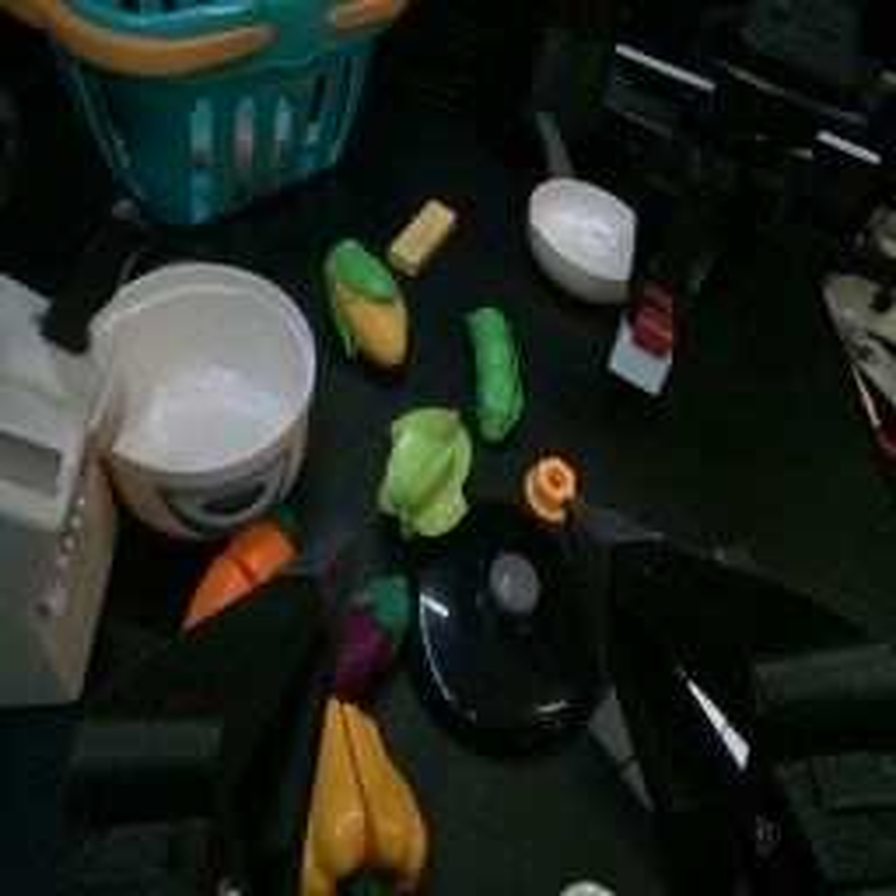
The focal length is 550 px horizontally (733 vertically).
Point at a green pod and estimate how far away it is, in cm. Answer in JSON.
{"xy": [498, 397], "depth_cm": 35.7}
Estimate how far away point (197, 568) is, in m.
0.283
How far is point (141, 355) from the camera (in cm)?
30.4
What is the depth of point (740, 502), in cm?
39.1
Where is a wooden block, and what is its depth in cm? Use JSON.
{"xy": [432, 229], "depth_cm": 45.6}
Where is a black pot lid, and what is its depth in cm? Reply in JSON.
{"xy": [505, 642], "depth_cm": 28.1}
